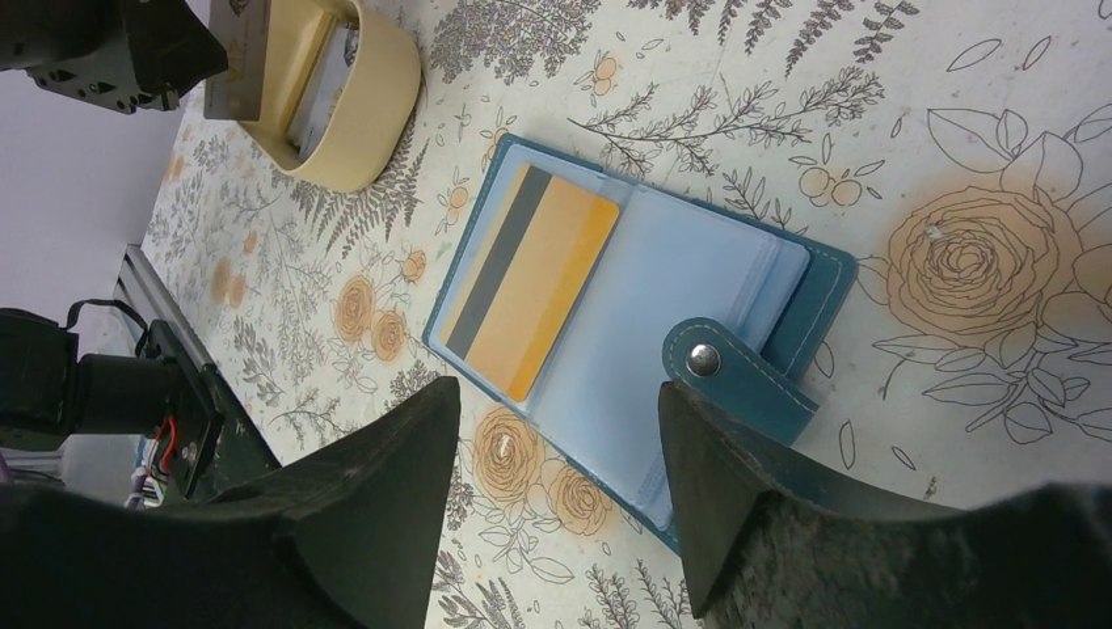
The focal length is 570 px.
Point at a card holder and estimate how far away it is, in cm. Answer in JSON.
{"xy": [766, 313], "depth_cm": 16.4}
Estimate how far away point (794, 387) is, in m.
0.149
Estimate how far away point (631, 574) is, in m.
0.190
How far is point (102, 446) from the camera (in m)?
0.593
